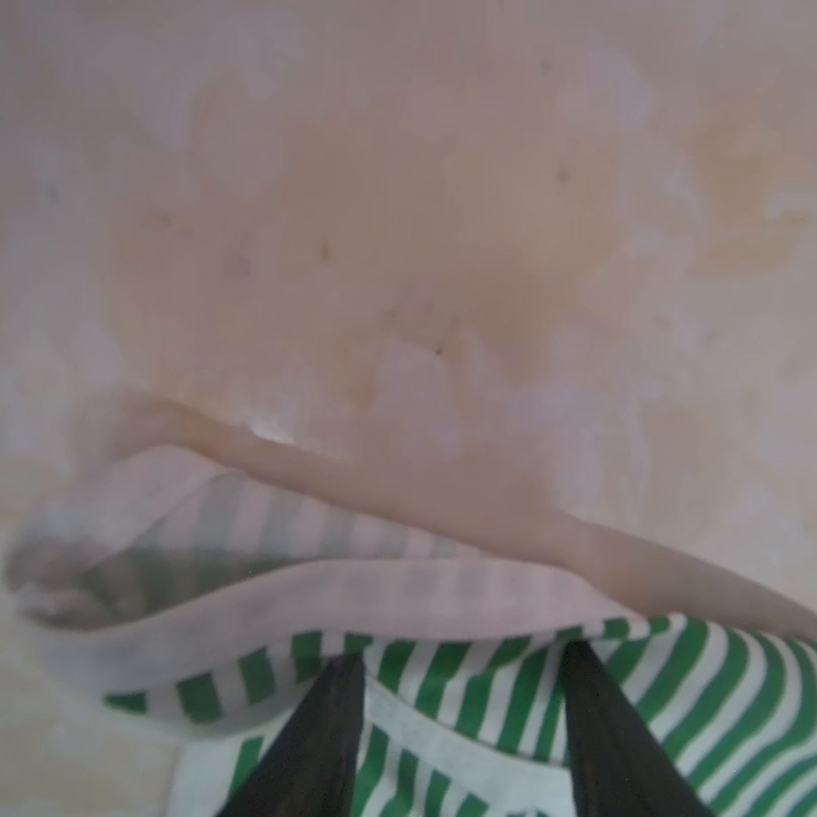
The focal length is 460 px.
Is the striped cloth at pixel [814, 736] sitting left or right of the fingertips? Right.
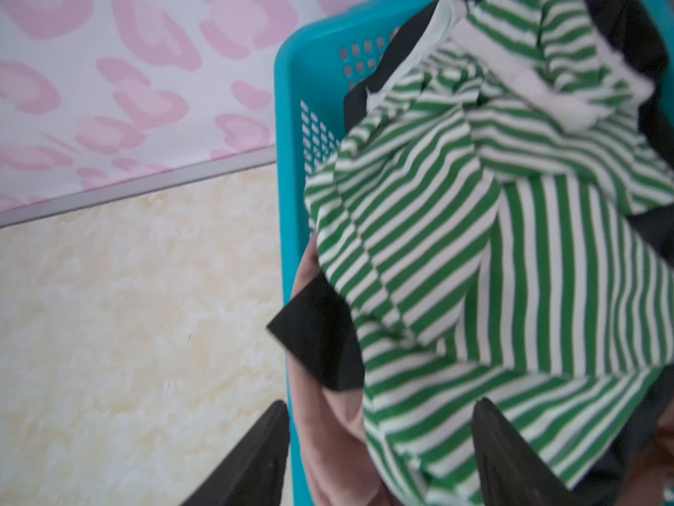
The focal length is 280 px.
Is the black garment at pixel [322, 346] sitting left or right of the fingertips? Left.
